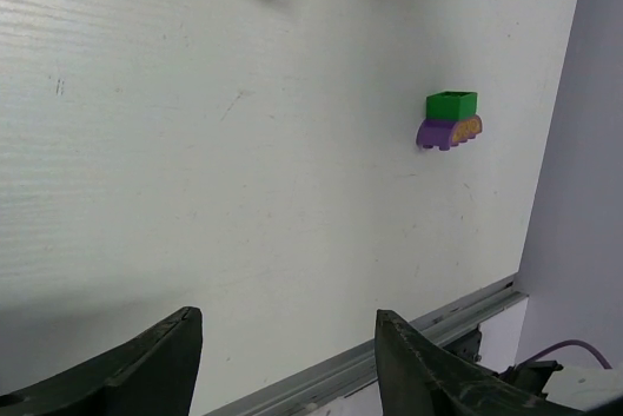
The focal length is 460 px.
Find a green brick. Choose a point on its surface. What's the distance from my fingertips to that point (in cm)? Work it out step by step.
Where the fingertips would meet: pixel (286, 319), depth ≈ 14.9 cm
Green brick: pixel (455, 106), depth ≈ 39.1 cm
Ahead = object depth - fingertip depth = 39.1 - 14.9 = 24.2 cm
Right of the fingertips ≈ 13.5 cm
Down from the fingertips ≈ -15.3 cm
Straight-line distance = √(ahead² + right² + down²) = √(24.2² + 13.5² + (-15.3)²) = 31.7 cm
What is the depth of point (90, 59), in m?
0.205
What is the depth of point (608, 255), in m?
0.679
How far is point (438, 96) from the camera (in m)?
0.400
